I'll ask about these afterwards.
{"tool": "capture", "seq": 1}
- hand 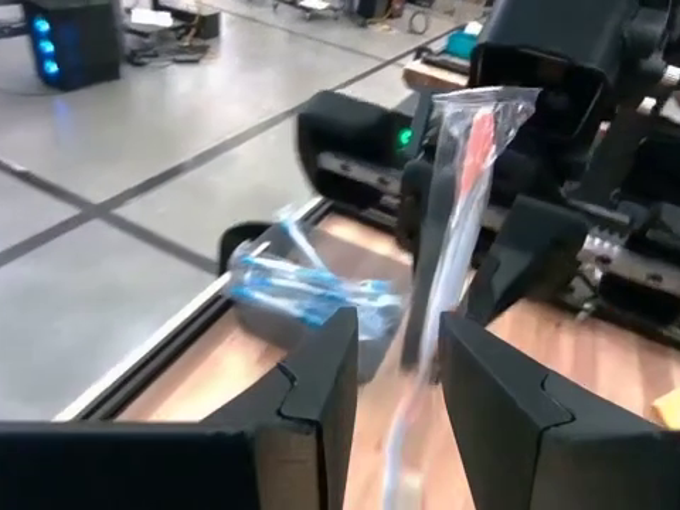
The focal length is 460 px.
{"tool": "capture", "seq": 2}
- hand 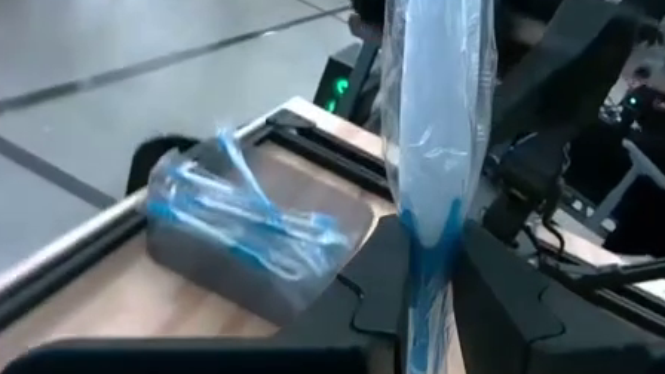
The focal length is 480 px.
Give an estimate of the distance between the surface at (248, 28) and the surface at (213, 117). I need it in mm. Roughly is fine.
1624 mm
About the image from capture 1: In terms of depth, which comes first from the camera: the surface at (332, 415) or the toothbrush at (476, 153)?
the surface at (332, 415)
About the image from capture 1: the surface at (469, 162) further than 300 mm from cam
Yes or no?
no
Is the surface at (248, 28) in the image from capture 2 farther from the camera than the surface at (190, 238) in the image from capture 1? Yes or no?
yes
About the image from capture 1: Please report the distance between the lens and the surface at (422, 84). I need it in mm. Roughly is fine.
1695 mm
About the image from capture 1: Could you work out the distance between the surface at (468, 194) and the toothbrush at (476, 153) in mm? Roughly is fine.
11 mm
